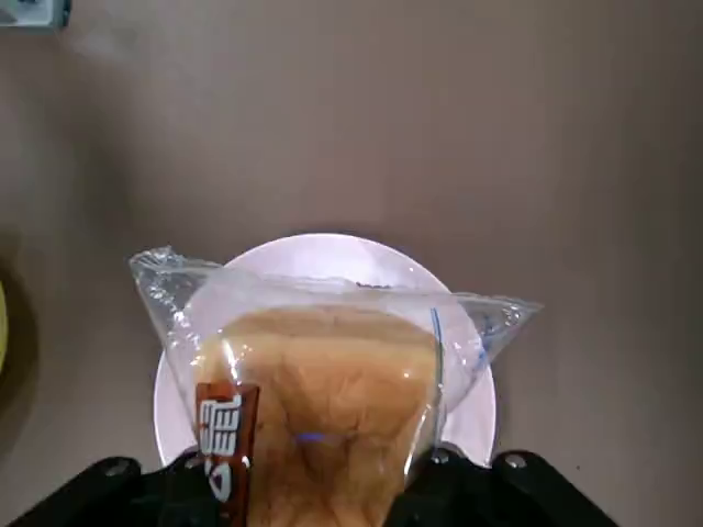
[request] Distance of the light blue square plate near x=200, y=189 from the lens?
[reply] Not found
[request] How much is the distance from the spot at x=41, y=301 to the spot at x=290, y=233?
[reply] Approximately 6.4 in
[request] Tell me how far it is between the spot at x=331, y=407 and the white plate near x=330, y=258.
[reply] Approximately 5.1 in
